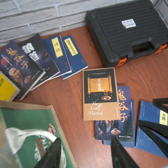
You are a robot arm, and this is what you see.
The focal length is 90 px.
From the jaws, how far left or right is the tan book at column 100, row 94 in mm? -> right 57 mm
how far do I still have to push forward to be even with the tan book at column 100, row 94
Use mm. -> 280 mm
